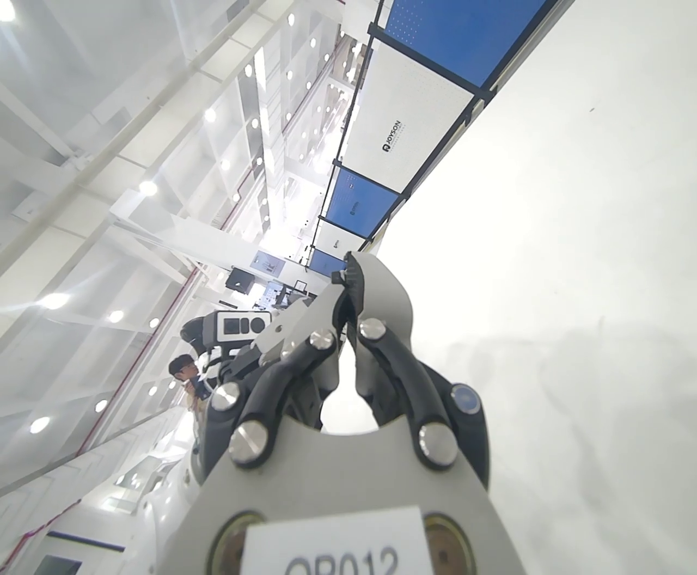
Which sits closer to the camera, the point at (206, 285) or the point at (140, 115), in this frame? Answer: the point at (140, 115)
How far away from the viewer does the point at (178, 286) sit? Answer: 762 cm
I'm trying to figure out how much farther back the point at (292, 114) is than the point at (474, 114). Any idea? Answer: 586 cm
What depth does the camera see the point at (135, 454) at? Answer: 640 cm
